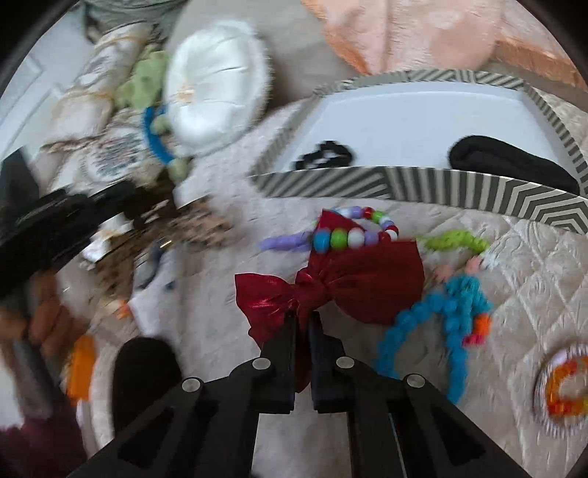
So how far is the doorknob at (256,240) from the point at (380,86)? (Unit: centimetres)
Not in frame.
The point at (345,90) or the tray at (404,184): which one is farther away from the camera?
The point at (345,90).
